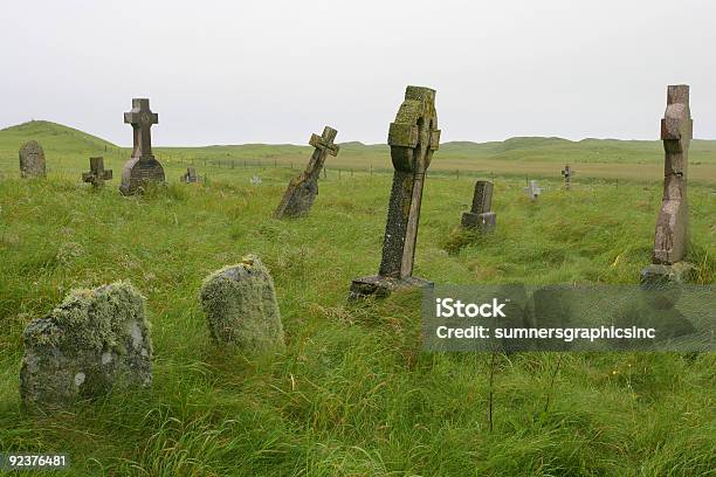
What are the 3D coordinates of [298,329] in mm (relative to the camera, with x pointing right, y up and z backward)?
(-524, -804, -5215)

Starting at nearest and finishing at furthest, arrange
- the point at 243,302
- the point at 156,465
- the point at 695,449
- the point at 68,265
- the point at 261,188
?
1. the point at 156,465
2. the point at 695,449
3. the point at 243,302
4. the point at 68,265
5. the point at 261,188

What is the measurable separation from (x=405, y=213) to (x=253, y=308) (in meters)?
3.03

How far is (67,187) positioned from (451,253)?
8895mm

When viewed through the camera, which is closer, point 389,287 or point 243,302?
point 243,302

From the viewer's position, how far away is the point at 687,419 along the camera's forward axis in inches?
159

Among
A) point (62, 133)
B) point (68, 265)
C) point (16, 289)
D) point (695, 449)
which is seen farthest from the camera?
point (62, 133)

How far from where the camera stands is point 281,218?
44.2ft

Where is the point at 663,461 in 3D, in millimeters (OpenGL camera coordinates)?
(1816, -1323, -3492)

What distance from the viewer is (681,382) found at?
4.88 metres

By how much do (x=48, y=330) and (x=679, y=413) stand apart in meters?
4.13

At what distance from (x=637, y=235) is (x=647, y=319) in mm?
5588

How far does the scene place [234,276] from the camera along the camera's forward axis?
449 cm

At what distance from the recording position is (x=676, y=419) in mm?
4020

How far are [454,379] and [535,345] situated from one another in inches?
57.6

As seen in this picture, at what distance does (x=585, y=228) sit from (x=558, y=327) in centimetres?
686

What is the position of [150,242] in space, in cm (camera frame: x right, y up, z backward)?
(-296, -6, -838)

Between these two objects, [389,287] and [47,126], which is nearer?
[389,287]

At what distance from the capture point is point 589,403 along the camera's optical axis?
13.5 feet

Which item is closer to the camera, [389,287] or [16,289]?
[16,289]

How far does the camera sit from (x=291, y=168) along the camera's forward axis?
36688mm

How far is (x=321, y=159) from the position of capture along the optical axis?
14.6 m

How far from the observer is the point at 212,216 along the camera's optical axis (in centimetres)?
1192
